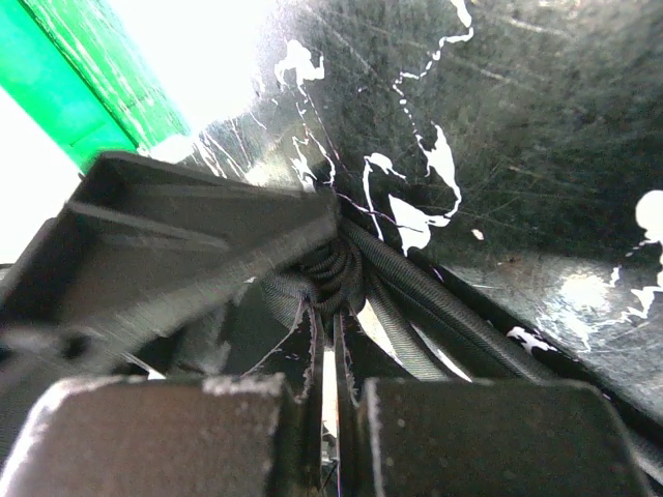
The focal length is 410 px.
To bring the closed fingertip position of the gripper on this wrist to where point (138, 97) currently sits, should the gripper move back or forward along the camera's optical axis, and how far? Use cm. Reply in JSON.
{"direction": "forward", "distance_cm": 11.2}

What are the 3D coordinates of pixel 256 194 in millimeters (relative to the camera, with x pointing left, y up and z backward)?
(25, 18, -126)

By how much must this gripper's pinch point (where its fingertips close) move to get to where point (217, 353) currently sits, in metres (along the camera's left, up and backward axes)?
(0.050, -0.024, -0.027)

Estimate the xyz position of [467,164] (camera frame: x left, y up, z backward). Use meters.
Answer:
(-0.025, 0.017, -0.076)

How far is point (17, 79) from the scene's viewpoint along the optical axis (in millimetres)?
363

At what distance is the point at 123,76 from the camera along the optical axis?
0.818ft

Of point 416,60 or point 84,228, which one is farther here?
point 84,228

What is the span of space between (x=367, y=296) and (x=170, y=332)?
3.61 inches

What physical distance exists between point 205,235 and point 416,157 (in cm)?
6.6

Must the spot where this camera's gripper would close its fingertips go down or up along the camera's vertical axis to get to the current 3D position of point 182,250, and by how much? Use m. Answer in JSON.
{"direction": "up", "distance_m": 0.020}

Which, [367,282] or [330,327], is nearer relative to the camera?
[330,327]

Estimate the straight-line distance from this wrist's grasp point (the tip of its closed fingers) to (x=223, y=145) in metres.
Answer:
0.10

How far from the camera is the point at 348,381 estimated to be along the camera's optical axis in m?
0.08

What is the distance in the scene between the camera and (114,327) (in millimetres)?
105

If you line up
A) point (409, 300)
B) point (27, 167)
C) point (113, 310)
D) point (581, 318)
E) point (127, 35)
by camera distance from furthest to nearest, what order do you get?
point (27, 167) > point (127, 35) > point (409, 300) > point (113, 310) > point (581, 318)

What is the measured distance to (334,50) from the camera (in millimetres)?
82

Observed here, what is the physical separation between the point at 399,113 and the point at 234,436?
0.223ft

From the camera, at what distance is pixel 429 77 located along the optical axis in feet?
0.23

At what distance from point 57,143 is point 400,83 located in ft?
1.44

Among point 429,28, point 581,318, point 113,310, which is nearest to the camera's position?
point 429,28

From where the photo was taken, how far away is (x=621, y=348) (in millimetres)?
79

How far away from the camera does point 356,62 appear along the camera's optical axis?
8.0 cm

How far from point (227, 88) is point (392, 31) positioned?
8.6cm

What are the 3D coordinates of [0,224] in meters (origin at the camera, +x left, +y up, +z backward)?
(0.599, 0.051, -0.717)

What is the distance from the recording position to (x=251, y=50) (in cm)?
10.8

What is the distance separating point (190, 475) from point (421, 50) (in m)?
0.07

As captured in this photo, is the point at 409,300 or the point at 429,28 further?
the point at 409,300
